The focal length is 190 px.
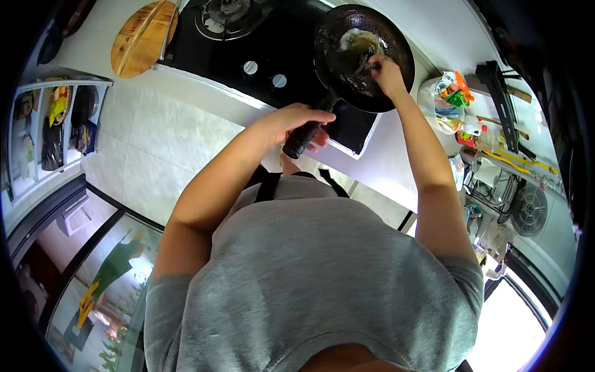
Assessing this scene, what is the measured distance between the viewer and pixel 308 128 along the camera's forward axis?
353 mm

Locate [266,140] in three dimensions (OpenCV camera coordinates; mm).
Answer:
(-46, -75, 317)

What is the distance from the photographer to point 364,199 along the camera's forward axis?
4.061 feet

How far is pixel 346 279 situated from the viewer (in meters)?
0.17

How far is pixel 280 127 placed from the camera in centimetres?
31.7

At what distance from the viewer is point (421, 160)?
31.0cm

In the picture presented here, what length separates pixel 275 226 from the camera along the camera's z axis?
0.21m

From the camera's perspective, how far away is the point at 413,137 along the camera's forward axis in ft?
1.05

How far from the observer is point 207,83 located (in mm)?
465

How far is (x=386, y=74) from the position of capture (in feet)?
1.15

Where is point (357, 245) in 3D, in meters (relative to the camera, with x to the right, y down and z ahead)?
(0.072, 0.068, 0.199)

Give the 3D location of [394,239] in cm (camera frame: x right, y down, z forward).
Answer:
(12.3, 6.7, 20.3)
